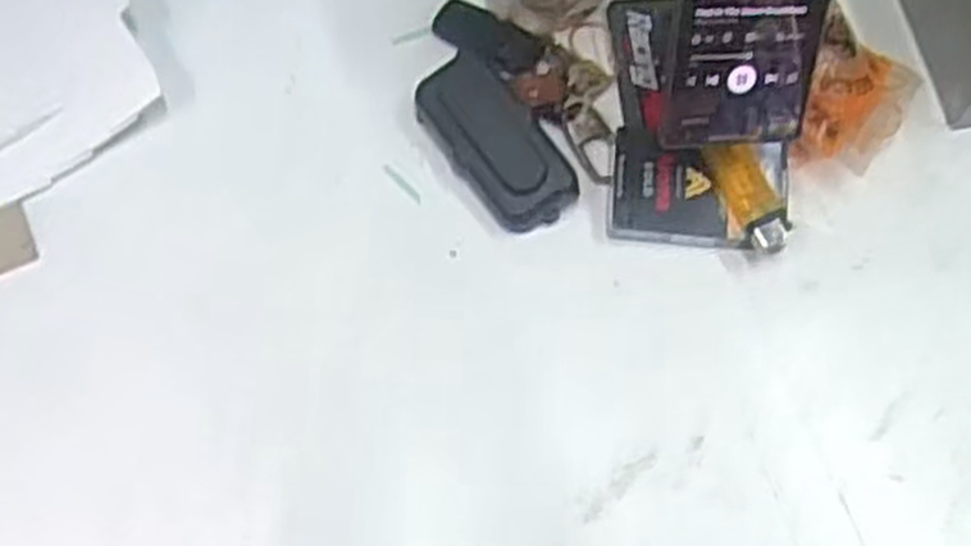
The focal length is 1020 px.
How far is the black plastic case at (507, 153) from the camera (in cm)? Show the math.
Opposite edges: (432, 72), (557, 219)
Actual size ≈ 10.9 cm
Size in the image = √((557 − 432)² + (219 − 72)²) = 193 px
Distance = focal length × actual size ÷ size in the image = 1020 × 10.9 ÷ 193 = 57.6 cm
